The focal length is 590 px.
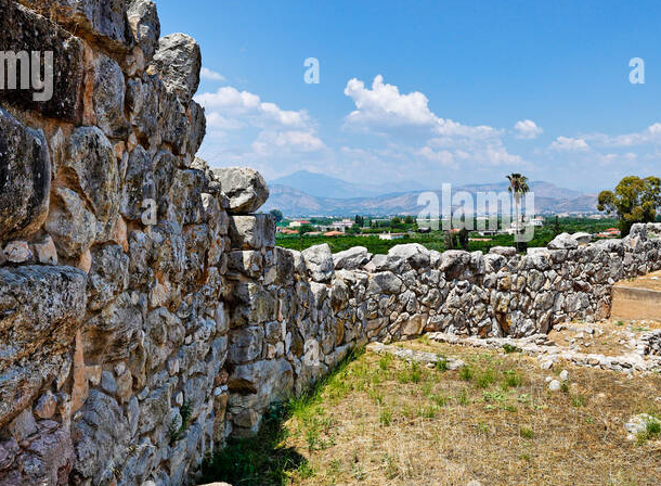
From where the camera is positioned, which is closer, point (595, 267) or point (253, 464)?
point (253, 464)

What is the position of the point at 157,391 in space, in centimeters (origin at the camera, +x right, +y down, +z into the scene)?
(-118, 109, 468)

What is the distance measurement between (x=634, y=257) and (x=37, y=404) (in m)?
16.5

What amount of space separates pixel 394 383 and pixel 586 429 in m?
2.66

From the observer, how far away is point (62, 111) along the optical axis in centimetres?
348

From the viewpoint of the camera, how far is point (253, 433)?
21.2 feet

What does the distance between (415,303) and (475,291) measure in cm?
176

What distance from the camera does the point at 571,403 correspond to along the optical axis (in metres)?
6.96

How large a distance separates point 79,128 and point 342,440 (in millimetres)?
3940

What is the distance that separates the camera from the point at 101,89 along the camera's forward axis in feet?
13.1

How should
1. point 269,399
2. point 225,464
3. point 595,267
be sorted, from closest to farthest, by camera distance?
point 225,464
point 269,399
point 595,267

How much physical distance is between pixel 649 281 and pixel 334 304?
11537 mm

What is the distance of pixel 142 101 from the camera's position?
4.63 meters

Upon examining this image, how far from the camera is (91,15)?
3.84 metres

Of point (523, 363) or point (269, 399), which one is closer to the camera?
point (269, 399)

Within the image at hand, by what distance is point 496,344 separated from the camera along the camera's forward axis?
1015 cm

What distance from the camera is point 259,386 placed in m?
6.56

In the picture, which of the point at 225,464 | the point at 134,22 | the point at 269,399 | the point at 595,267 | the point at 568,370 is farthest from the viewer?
the point at 595,267

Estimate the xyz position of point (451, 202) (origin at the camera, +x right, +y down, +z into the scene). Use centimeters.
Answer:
(344, -112, 1608)

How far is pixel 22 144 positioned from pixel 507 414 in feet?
18.2

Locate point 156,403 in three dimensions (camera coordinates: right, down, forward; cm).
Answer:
(-118, 117, 462)

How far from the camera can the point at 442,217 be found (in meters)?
18.6

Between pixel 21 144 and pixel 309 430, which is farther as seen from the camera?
pixel 309 430
